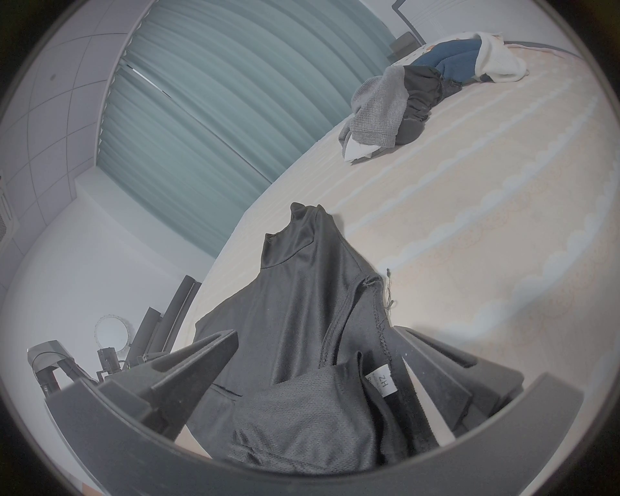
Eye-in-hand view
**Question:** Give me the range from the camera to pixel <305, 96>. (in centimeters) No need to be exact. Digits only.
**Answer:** 104

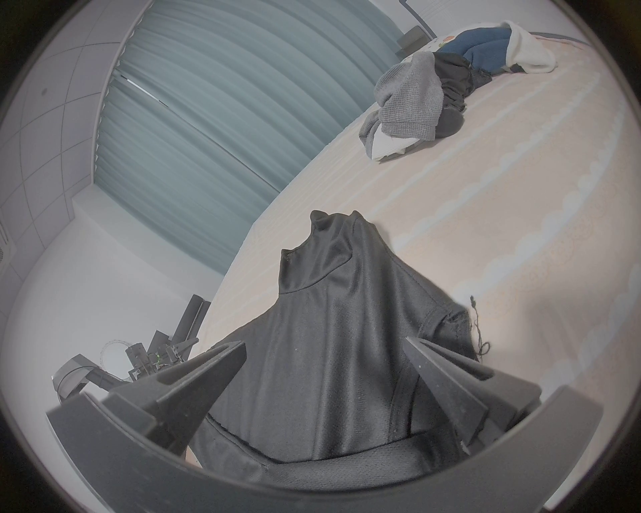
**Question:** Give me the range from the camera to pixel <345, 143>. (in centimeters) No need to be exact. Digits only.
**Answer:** 62

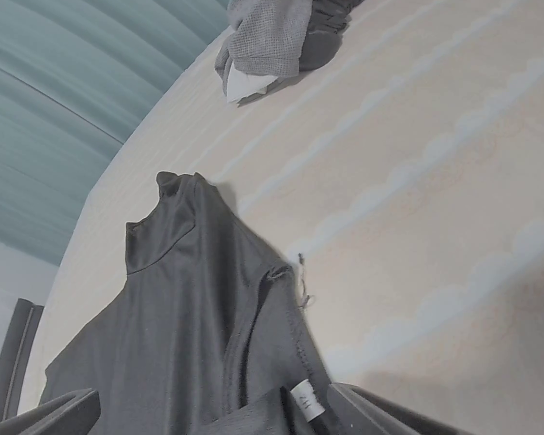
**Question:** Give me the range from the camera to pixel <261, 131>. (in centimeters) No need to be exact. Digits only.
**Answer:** 29

